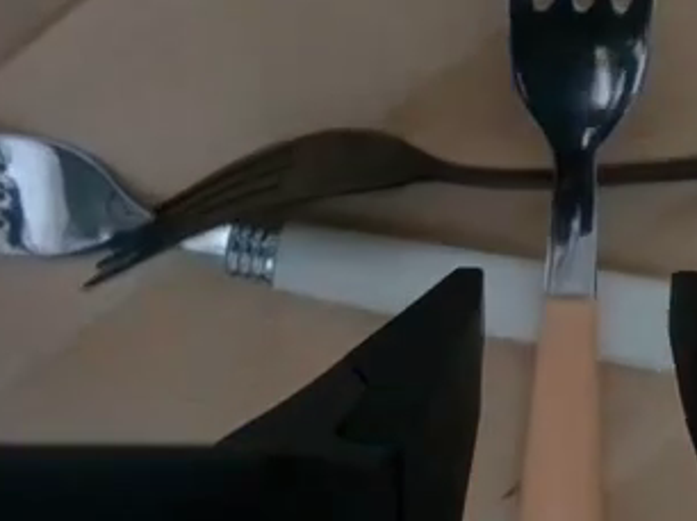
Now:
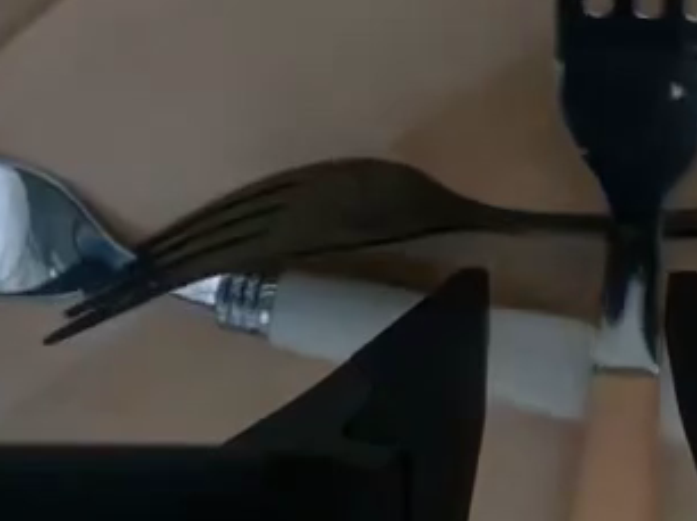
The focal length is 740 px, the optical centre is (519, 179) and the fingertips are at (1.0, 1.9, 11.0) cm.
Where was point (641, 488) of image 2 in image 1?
[590, 412]
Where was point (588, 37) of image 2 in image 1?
[533, 27]
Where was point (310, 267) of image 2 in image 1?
[306, 219]
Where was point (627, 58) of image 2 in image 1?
[566, 43]
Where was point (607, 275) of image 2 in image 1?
[553, 218]
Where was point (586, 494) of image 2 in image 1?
[540, 407]
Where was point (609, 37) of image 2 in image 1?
[550, 27]
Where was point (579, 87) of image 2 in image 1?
[530, 68]
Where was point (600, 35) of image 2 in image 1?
[542, 25]
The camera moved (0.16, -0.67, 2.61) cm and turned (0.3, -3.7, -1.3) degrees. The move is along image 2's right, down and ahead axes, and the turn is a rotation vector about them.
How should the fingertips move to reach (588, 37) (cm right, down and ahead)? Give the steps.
In image 1: (533, 27)
Lens distortion: small
Without the rotation = (533, 27) rotated by (-0.3, 3.7, 1.3) degrees = (584, 31)
Disparity in y = 31 - 37 = -6 px, too small to triangulate
Depth by eye ≈ 10.1 cm
Right of the camera = (x - centre x) * depth / focal length = (588 - 519) * 10.1 / 740 = 0.9 cm
Down from the camera = (y - centre y) * depth / focal length = (37 - 179) * 10.1 / 740 = -1.9 cm
From the fingertips = (right, down, depth) - fingertips = (0.9, -1.9, 10.1) - (1.0, 1.9, 11.0) = (-0.1, -3.8, -0.9) cm
Would closing now pinch that exact spot? no
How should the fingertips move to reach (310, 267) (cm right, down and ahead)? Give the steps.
In image 1: (306, 219)
Lens distortion: small
Without the rotation = (306, 219) rotated by (-0.3, 3.7, 1.3) degrees = (356, 218)
Disparity in y = 218 - 267 = -49 px
Pixels from centre = 218 - 179 = 39 px
Depth = (focal length * move down - pixels from centre * move ahead) / disparity = (740 * (-0.67) - 39 * 2.61) / (-49) = (-495.8 - 101.79) / (-49) = -597.59 / (-49) = 12.2 cm
Right of the camera = (x - centre x) * depth / focal length = (310 - 519) * 12.2 / 740 = -3.4 cm
Down from the camera = (y - centre y) * depth / focal length = (267 - 179) * 12.2 / 740 = 1.5 cm
From the fingertips = (right, down, depth) - fingertips = (-3.4, 1.5, 12.2) - (1.0, 1.9, 11.0) = (-4.4, -0.4, 1.2) cm
Would closing now pinch that exact spot? maybe
